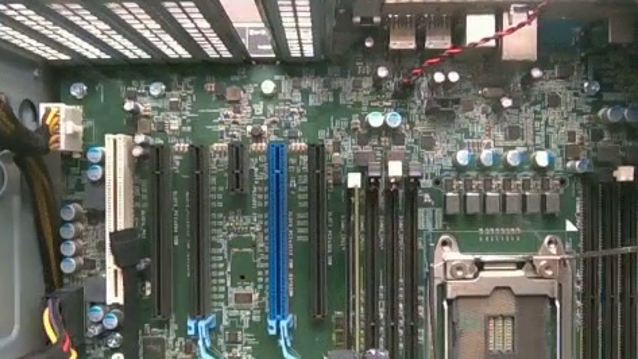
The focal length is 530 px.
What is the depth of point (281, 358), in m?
0.280
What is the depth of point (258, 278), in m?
0.280
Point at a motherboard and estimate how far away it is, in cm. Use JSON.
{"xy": [247, 258], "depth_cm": 28.0}
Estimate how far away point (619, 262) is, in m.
0.280
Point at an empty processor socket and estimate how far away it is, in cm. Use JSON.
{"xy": [499, 320], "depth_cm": 27.9}
